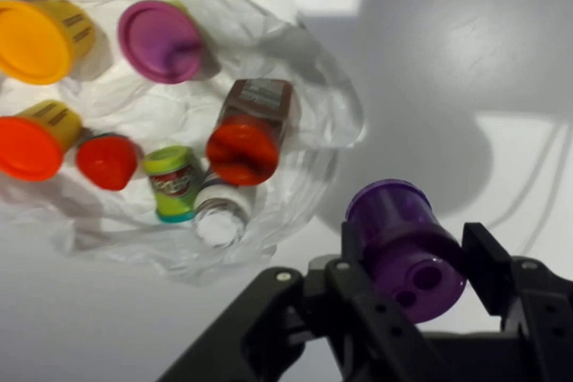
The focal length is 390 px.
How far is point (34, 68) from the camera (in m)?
0.252
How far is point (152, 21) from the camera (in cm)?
24.2
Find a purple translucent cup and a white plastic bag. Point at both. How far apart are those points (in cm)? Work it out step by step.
Purple translucent cup: at (391, 212), depth ≈ 16.5 cm
White plastic bag: at (298, 52), depth ≈ 26.8 cm
Gap across the image ≈ 11.6 cm
Depth gap = 26.8 − 16.5 = 10.3 cm
Total distance = √(gap across the image² + depth gap²) = √(11.6² + 10.3²) = 15.5 cm
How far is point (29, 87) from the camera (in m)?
0.308
